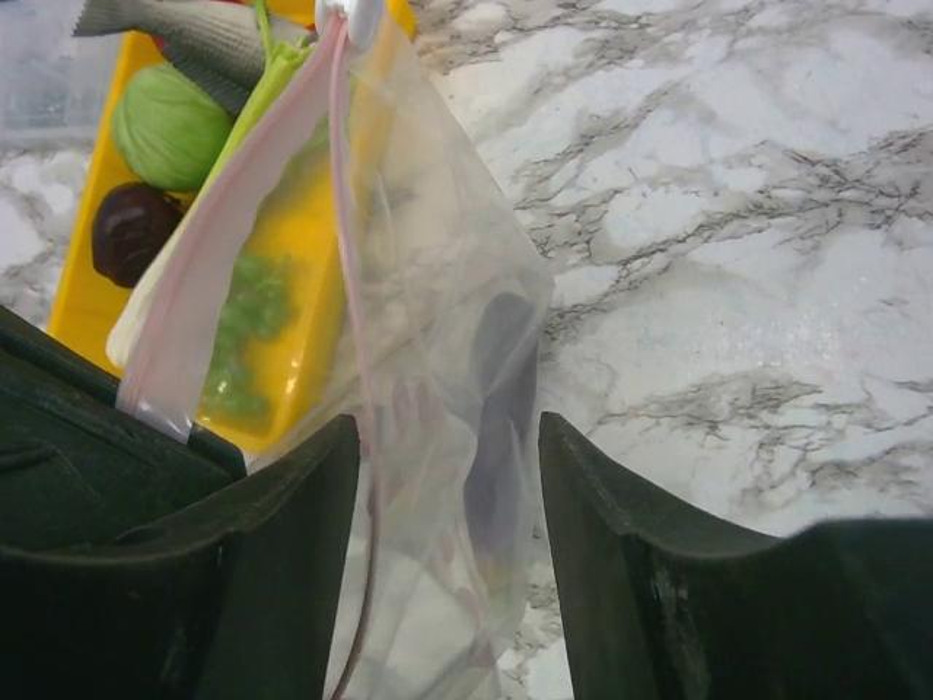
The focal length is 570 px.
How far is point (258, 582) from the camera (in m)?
0.082
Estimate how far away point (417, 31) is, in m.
0.462
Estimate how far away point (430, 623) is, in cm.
40.6
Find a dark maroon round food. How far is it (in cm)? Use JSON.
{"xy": [137, 218], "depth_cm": 44.5}
